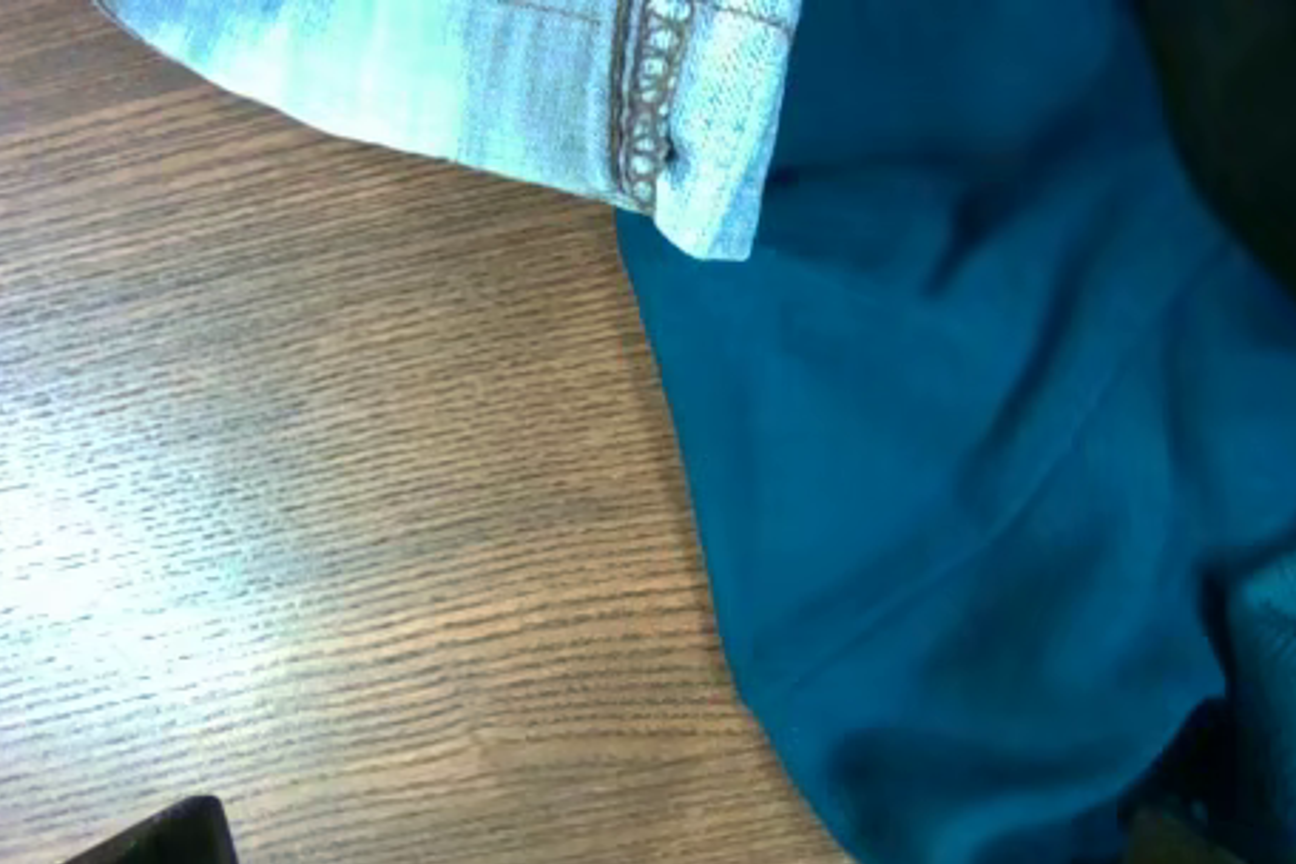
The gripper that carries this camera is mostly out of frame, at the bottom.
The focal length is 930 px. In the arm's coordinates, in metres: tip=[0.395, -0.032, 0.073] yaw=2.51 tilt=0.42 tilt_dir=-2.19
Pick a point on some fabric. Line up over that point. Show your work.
Fabric: at (532, 112)
Going straight down, the gripper lands at: (704, 686)
Offset right in the picture ≈ -0.029 m
Offset up in the picture ≈ 0.102 m
Picture right, in the arm's axes = (cos(yaw), sin(yaw)) = (cos(2.51), sin(2.51)) = (-0.807, 0.590)
Picture up, in the arm's axes = (-sin(yaw), cos(yaw)) = (-0.590, -0.807)
Move = offset right × picture right + offset up × picture up = -0.029 × (-0.807, 0.590) + 0.102 × (-0.590, -0.807) = (-0.037, -0.099) m
Goal = tip + move = (0.395, -0.032) + (-0.037, -0.099) = (0.358, -0.131) m
Length of the move = √((-0.037)² + (-0.099)²) = 0.106 m
Lined up before the move (within 0.02 m)? 0.106 ≥ 0.02, so no
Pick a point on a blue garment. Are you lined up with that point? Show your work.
Blue garment: at (1027, 422)
Going straight down, the gripper lands at: (704, 686)
Offset right in the picture ≈ 0.054 m
Offset up in the picture ≈ 0.050 m
Picture right, in the arm's axes = (cos(yaw), sin(yaw)) = (cos(2.51), sin(2.51)) = (-0.807, 0.590)
Picture up, in the arm's axes = (-sin(yaw), cos(yaw)) = (-0.590, -0.807)
Move = offset right × picture right + offset up × picture up = 0.054 × (-0.807, 0.590) + 0.050 × (-0.590, -0.807) = (-0.073, -0.008) m
Goal = tip + move = (0.395, -0.032) + (-0.073, -0.008) = (0.322, -0.040) m
Length of the move = √((-0.073)² + (-0.008)²) = 0.073 m
Lined up (within 0.02 m)? 0.073 ≥ 0.02, so no
